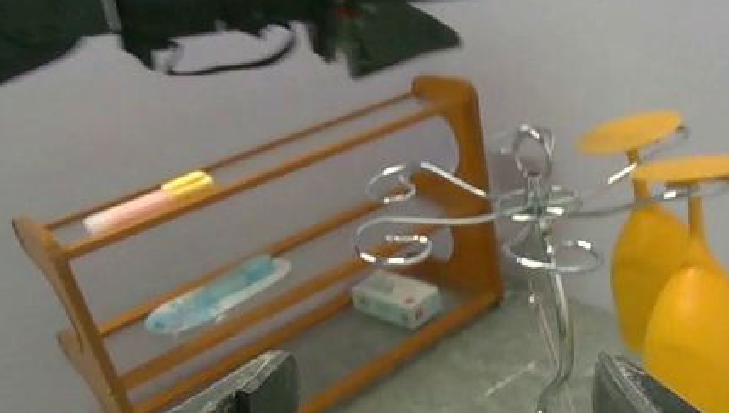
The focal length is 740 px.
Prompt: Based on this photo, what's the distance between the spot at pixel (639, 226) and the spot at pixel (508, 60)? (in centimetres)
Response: 50.2 cm

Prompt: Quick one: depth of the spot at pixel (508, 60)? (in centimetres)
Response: 93.3 cm

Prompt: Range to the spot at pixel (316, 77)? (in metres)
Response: 0.960 m

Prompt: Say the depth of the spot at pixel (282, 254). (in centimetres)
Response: 90.6 cm

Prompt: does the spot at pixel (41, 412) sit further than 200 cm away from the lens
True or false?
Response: False

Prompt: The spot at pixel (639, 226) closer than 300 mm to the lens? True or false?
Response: False

